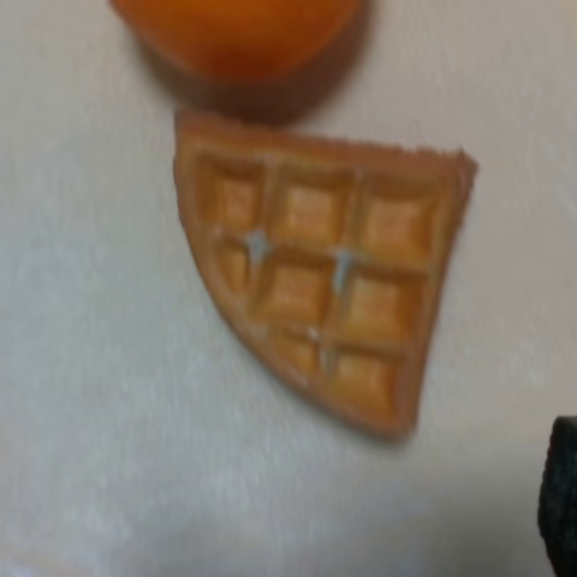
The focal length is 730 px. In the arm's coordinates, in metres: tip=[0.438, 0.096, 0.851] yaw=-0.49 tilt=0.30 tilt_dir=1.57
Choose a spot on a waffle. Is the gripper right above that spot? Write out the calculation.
Waffle: at (327, 295)
Where the gripper would land: (280, 361)
Error right in the picture ≈ 0.012 m
Error up in the picture ≈ 0.019 m
Picture right, in the arm's axes = (cos(yaw), sin(yaw)) = (cos(-0.49), sin(-0.49)) = (0.882, -0.471)
Picture up, in the arm's axes = (-sin(yaw), cos(yaw)) = (0.471, 0.882)
Move = error right * picture right + error up * picture up = 0.012 * (0.882, -0.471) + 0.019 * (0.471, 0.882) = (0.020, 0.011) m
New position = tip + move = (0.438, 0.096) + (0.020, 0.011) = (0.458, 0.107) m
Length of the move = sqrt(0.020^2 + 0.011^2) = 0.023 m
Lined up (within 0.02 m)? 0.023 >= 0.02, so no
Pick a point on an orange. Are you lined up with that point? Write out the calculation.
Orange: at (237, 24)
Where the gripper would land: (280, 361)
Error right in the picture ≈ -0.011 m
Error up in the picture ≈ 0.084 m
Picture right, in the arm's axes = (cos(yaw), sin(yaw)) = (cos(-0.49), sin(-0.49)) = (0.882, -0.471)
Picture up, in the arm's axes = (-sin(yaw), cos(yaw)) = (0.471, 0.882)
Move = error right * picture right + error up * picture up = -0.011 * (0.882, -0.471) + 0.084 * (0.471, 0.882) = (0.030, 0.079) m
New position = tip + move = (0.438, 0.096) + (0.030, 0.079) = (0.468, 0.175) m
Length of the move = sqrt(0.030^2 + 0.079^2) = 0.085 m
Lined up (within 0.02 m)? 0.085 >= 0.02, so no
